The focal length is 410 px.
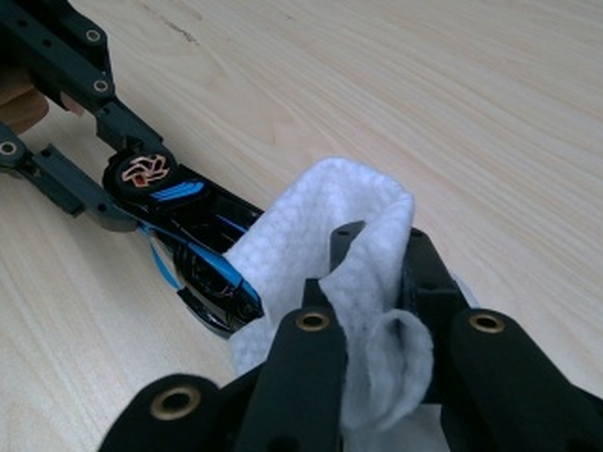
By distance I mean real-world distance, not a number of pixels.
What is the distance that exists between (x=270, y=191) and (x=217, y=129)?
0.067 metres

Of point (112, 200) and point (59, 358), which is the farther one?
point (59, 358)

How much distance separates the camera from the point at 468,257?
0.632 feet

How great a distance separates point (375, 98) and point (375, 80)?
0.022 meters

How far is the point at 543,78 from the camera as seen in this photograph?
0.904 feet

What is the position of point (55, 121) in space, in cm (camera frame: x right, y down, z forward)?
(-16.3, -7.0, 28.5)

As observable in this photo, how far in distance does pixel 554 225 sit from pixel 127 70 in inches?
12.22

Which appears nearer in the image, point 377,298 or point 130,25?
point 377,298

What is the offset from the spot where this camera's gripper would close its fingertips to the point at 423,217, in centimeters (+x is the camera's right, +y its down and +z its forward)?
(4.5, -1.1, 9.8)

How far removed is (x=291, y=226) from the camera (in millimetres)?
115

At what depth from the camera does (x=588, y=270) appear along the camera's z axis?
0.182 meters

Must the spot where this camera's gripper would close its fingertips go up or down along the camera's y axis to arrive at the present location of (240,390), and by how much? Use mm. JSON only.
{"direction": "down", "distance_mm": 19}

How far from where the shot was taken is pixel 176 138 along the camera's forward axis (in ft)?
0.870

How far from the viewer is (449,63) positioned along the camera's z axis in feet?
0.967

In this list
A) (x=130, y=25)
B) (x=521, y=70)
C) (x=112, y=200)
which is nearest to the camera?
(x=112, y=200)

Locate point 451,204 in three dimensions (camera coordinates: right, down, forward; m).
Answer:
(0.080, -0.012, 0.213)

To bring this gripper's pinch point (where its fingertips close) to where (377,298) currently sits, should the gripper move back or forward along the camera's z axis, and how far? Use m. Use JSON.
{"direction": "back", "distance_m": 0.026}

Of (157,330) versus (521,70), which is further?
(521,70)

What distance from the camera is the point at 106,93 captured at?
6.67 inches

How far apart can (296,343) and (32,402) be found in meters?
0.158

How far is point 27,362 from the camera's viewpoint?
181 millimetres

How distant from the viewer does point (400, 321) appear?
0.250ft

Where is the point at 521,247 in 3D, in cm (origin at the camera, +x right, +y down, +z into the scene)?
(10.8, 1.1, 19.3)

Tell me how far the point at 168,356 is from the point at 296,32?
0.897 ft

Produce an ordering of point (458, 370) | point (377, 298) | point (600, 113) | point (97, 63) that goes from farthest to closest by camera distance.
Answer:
point (600, 113), point (97, 63), point (377, 298), point (458, 370)

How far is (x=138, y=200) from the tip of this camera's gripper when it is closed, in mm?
82
